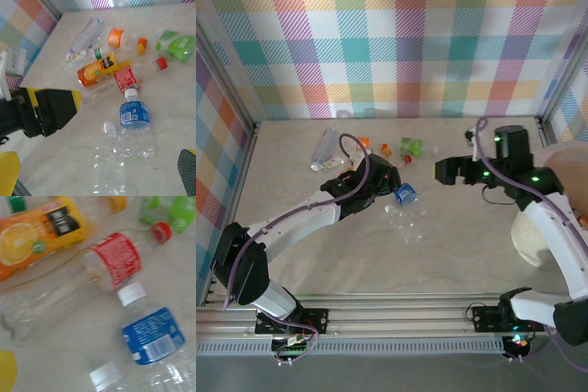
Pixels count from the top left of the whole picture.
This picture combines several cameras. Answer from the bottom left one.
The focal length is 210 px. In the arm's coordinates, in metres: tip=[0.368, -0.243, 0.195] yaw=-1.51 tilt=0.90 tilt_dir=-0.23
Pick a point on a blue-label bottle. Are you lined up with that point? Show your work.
Blue-label bottle: at (153, 335)
Going straight down, the gripper lands at: (69, 366)
Offset right in the image: about 0.077 m
Offset up in the image: about 0.030 m
Image right, in the arm's axes = (cos(yaw), sin(yaw)) = (cos(-1.51), sin(-1.51)) = (0.061, -0.998)
Image up, in the arm's axes = (-sin(yaw), cos(yaw)) = (0.998, 0.061)
Move = offset right * image right + offset up * image up = 0.077 * (0.061, -0.998) + 0.030 * (0.998, 0.061) = (0.035, -0.075) m
Target = tip + move = (0.368, -0.243) + (0.035, -0.075) = (0.403, -0.318) m
Length of the move = sqrt(0.035^2 + (-0.075)^2) = 0.083 m
Lined up (within 0.02 m)? 0.083 >= 0.02, so no
